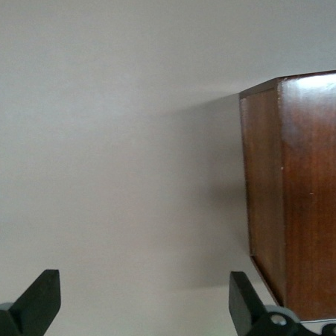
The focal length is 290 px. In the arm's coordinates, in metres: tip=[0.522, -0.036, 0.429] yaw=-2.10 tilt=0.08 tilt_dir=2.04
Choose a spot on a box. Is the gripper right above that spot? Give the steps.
Box: at (325, 197)
Where the gripper would land: (166, 174)
Gap right in the picture: about 0.213 m
Gap up in the picture: about 0.000 m
Picture right, in the arm's axes = (cos(yaw), sin(yaw)) = (cos(-2.10), sin(-2.10)) = (-0.505, -0.863)
Picture up, in the arm's axes = (-sin(yaw), cos(yaw)) = (0.863, -0.505)
Move = gap right * picture right + gap up * picture up = 0.213 * (-0.505, -0.863) + 0.000 * (0.863, -0.505) = (-0.108, -0.184) m
New position = tip + move = (0.522, -0.036) + (-0.108, -0.184) = (0.414, -0.220) m
Distance to move = sqrt((-0.108)^2 + (-0.184)^2) = 0.213 m
Lined up (within 0.02 m)? 0.213 >= 0.02, so no
